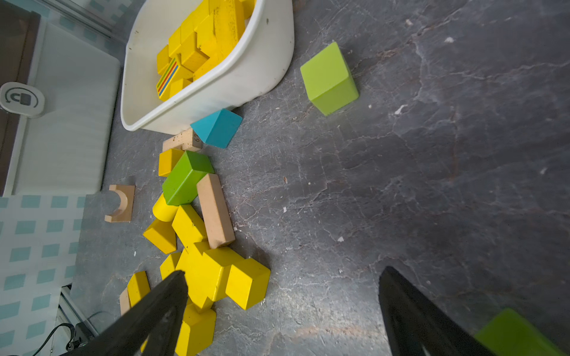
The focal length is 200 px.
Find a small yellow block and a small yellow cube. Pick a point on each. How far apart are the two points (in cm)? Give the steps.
Small yellow block: at (248, 279), depth ≈ 16.3 cm
Small yellow cube: at (175, 257), depth ≈ 24.6 cm
Difference in the image plane ≈ 10.4 cm
Depth difference = 24.6 - 16.3 = 8.3 cm
Distance = sqrt(difference in the image plane^2 + depth difference^2) = sqrt(10.4^2 + 8.3^2) = 13.3 cm
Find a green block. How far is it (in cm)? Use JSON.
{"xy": [327, 77], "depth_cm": 13.9}
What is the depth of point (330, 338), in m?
0.145
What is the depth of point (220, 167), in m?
0.237
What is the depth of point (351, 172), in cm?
15.1
